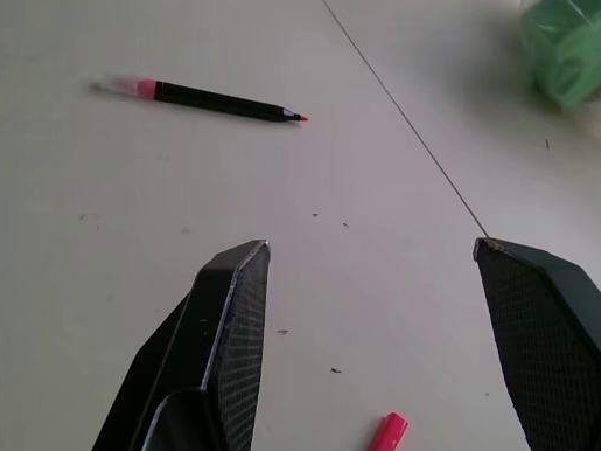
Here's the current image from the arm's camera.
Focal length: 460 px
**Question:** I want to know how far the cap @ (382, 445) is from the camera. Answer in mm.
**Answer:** Depth: 206 millimetres.

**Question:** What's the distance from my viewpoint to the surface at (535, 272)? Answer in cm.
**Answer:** Around 7.5 centimetres.

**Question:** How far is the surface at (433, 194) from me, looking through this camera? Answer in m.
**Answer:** Approximately 0.333 metres.

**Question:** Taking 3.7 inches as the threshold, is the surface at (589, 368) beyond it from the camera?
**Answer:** No

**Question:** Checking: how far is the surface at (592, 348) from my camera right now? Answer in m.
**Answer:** That's 0.060 metres.

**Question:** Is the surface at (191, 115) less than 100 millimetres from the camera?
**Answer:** No

